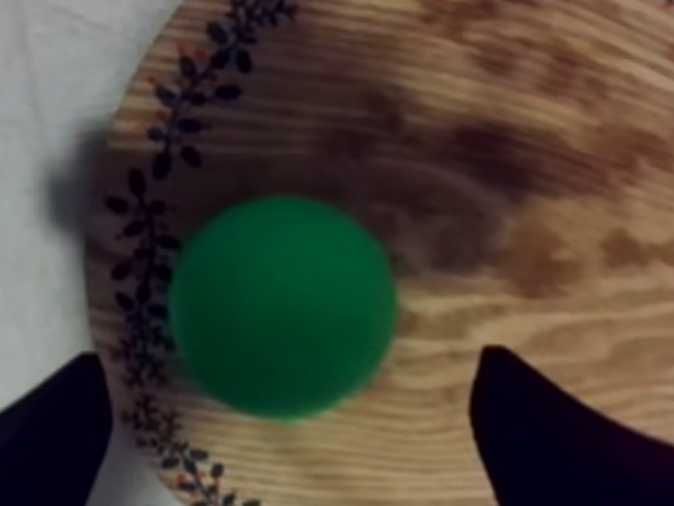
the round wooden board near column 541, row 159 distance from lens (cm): 18.6
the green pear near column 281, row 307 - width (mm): 61
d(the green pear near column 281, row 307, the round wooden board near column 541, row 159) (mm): 107
